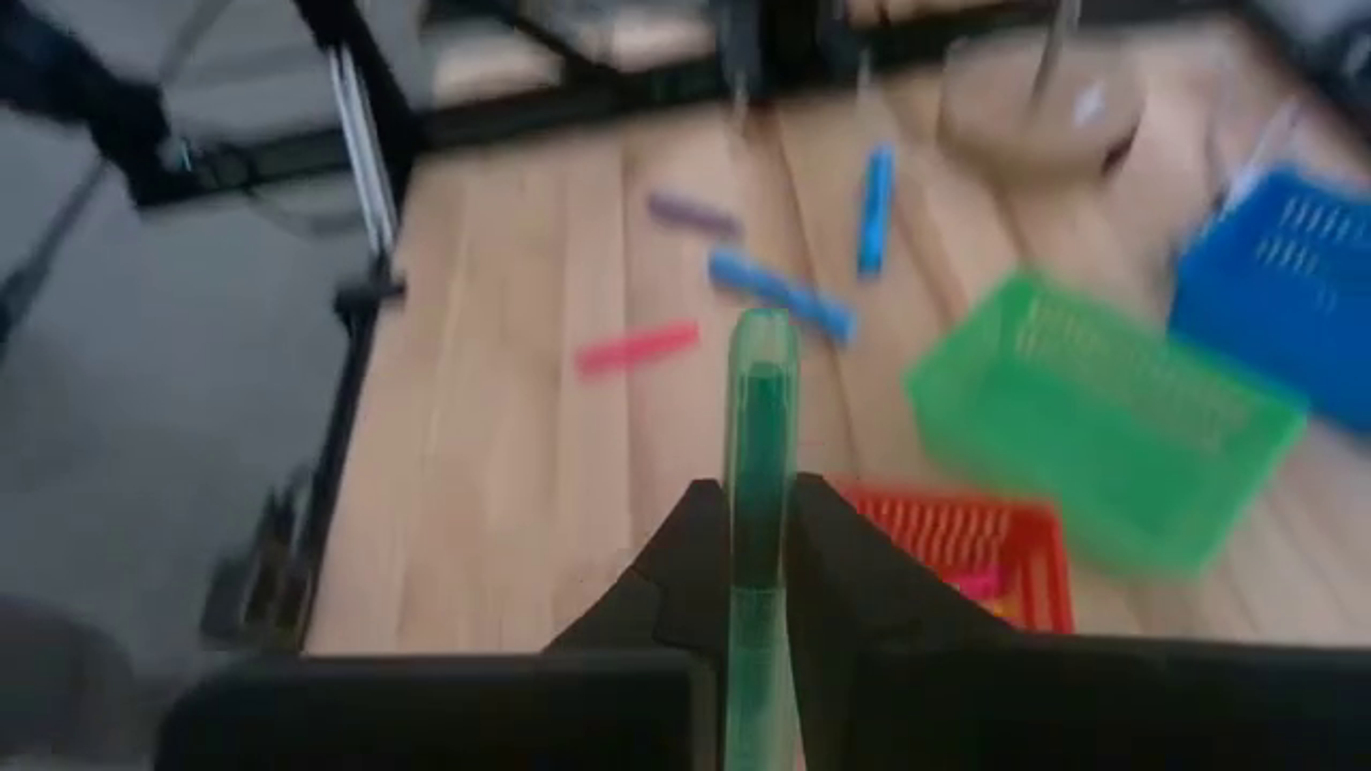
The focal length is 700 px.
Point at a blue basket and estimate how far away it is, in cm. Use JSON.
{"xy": [1273, 275], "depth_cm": 42.7}
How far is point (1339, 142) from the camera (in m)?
0.48
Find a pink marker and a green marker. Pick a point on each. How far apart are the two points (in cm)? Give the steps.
Pink marker: pixel (626, 352), depth ≈ 47.7 cm
Green marker: pixel (763, 356), depth ≈ 9.6 cm
Offset across the image ≈ 5.2 cm
Depth offset = 47.7 - 9.6 = 38.1 cm
Total distance = √(offset across the image² + depth offset²) = √(5.2² + 38.1²) = 38.5 cm
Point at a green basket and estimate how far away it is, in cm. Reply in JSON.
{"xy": [1078, 410], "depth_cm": 40.0}
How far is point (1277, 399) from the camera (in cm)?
32.8
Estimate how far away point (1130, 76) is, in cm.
51.1
